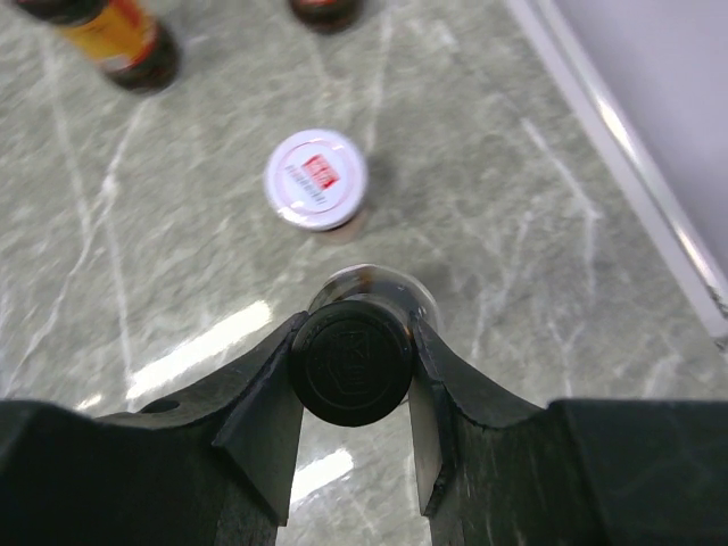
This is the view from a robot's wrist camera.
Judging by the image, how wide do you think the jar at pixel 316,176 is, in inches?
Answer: 2.4 inches
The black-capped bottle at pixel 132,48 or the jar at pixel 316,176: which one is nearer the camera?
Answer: the jar
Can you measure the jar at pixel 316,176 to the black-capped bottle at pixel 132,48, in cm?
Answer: 18.2 centimetres
